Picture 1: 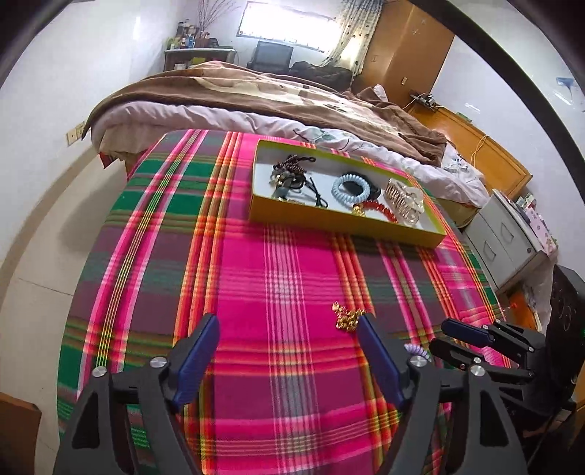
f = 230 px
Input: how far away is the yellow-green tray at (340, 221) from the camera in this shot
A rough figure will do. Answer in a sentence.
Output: The yellow-green tray at (340, 221) sits about 24 cm away.
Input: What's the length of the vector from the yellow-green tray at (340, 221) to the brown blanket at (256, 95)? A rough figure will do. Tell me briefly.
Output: Looks like 87 cm.
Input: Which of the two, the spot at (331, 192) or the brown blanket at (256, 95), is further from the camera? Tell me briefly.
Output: the brown blanket at (256, 95)
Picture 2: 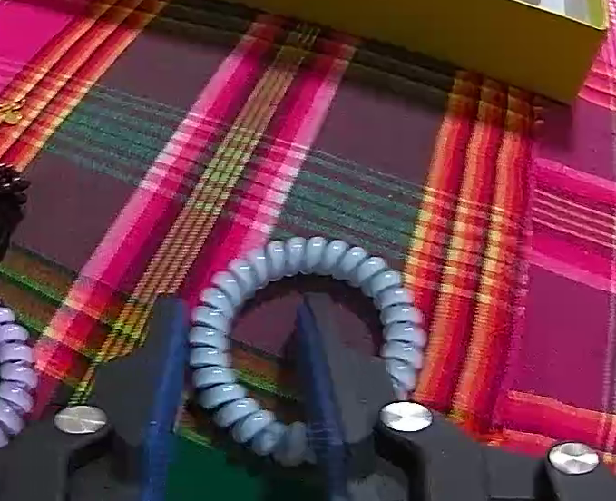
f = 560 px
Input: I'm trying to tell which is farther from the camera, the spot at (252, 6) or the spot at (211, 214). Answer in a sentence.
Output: The spot at (252, 6) is the farther one.
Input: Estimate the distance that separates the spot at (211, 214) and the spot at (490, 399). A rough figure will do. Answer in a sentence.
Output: I get 9 cm.
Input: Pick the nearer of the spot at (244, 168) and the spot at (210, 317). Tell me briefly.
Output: The spot at (210, 317), by the look of it.
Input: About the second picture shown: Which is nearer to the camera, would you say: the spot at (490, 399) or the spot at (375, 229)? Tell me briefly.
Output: The spot at (490, 399).
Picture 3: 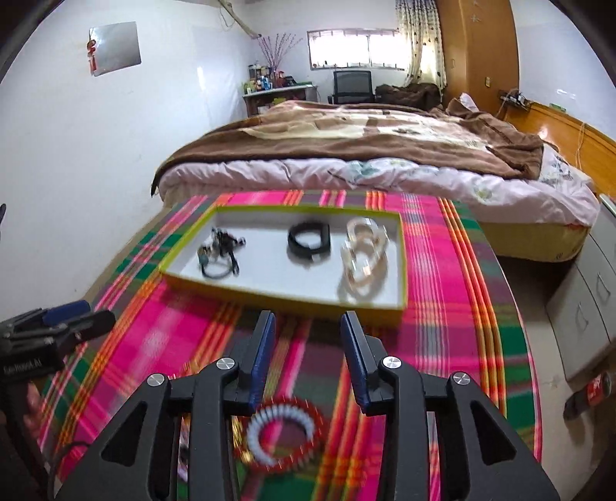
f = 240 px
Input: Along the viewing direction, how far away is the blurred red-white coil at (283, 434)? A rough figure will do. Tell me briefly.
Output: 14 cm, roughly.
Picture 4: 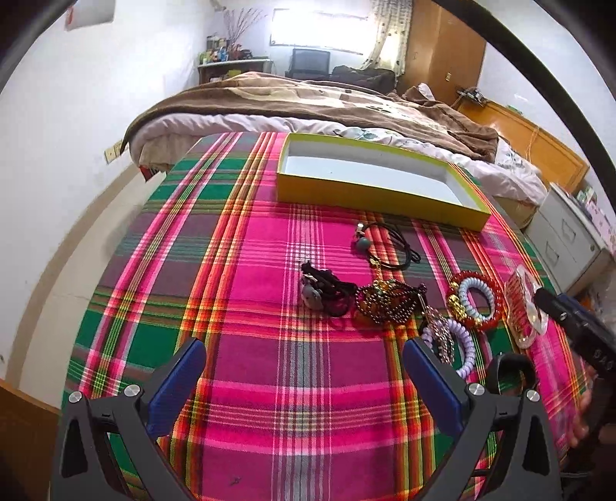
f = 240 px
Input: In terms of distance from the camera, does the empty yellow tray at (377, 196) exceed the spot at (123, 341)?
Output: Yes
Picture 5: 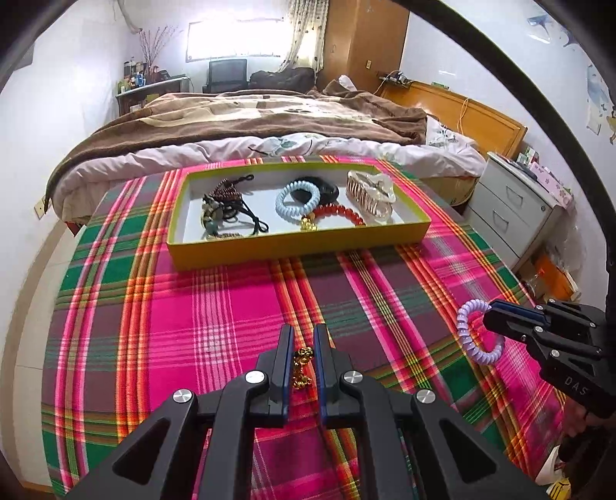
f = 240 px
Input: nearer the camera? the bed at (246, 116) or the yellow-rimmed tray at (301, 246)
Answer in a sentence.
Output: It's the yellow-rimmed tray.
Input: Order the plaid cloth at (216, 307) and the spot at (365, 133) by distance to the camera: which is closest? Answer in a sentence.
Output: Pretty sure it's the plaid cloth at (216, 307).
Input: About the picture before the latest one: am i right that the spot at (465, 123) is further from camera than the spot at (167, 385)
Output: Yes
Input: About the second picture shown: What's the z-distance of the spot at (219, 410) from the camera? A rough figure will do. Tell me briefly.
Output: 12 cm from the camera.
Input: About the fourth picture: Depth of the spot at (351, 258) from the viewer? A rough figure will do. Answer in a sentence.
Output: It's roughly 20 cm from the lens.
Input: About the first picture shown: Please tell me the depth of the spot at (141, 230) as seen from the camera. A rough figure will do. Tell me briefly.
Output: Roughly 19 cm from the viewpoint.
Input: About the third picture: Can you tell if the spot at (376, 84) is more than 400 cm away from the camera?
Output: No
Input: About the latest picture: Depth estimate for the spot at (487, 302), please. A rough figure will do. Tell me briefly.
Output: Maybe 22 cm.
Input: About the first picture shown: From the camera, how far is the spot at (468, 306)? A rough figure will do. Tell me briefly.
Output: 24 cm, roughly.
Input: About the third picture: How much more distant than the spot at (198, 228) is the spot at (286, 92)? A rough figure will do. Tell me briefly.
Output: Just about 182 cm.
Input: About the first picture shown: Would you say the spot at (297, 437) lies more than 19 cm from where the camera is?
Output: No
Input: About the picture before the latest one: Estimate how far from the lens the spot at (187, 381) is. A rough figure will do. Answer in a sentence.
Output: It's roughly 8 cm from the lens.
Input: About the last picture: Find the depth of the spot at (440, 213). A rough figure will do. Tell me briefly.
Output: Close to 34 cm.
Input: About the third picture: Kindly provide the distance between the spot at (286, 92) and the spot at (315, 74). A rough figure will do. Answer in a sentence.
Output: My estimate is 45 cm.
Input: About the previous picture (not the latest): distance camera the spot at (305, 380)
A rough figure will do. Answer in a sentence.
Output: It's about 13 cm away.
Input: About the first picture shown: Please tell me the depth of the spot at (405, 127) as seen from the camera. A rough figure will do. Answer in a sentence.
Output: The depth is 126 cm.
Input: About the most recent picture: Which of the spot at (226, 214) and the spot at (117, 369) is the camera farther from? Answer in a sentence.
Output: That would be the spot at (226, 214).
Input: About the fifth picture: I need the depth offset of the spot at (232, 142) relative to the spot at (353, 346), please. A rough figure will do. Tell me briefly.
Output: 41 cm farther.
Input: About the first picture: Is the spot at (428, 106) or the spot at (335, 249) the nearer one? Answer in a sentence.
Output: It's the spot at (335, 249).
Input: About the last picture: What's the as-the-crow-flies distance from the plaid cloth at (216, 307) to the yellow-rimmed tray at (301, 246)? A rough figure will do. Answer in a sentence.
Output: I get 9 cm.
